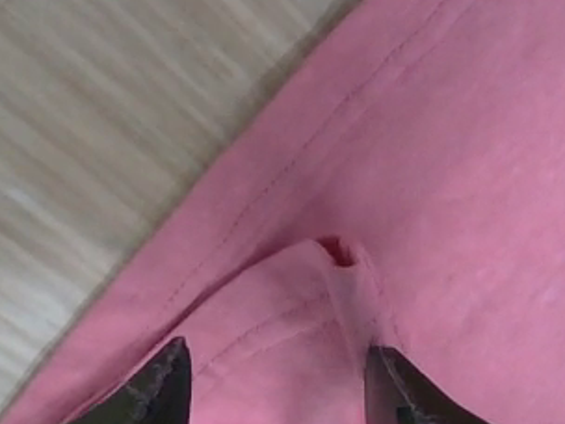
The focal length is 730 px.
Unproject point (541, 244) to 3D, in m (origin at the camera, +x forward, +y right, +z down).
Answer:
(0.190, 0.068, 0.009)

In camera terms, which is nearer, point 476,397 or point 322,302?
point 322,302

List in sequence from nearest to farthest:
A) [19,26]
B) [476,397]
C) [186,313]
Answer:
[19,26], [186,313], [476,397]

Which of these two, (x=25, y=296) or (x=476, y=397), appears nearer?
(x=25, y=296)

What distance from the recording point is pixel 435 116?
0.172 m

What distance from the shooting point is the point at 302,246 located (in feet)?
0.564

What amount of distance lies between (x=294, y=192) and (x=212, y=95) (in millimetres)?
28

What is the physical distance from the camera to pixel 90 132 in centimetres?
15.9

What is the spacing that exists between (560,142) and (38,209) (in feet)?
0.410

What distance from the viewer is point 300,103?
16.3 cm

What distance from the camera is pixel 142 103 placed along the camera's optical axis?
159mm

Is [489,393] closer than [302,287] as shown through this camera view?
No

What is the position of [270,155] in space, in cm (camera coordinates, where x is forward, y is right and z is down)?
(16.6, -0.3, -1.2)

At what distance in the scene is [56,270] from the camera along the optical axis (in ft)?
0.551

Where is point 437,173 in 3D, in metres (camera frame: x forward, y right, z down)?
(0.177, 0.038, -0.009)

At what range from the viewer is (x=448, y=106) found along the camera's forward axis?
6.77 inches

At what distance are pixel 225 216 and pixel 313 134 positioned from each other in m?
0.027

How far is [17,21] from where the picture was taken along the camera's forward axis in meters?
0.149

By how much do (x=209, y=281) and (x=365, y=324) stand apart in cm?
4.0

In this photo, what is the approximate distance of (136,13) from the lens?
6.02 inches

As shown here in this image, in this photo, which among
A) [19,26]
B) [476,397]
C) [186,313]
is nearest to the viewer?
[19,26]

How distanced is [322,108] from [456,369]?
0.084m
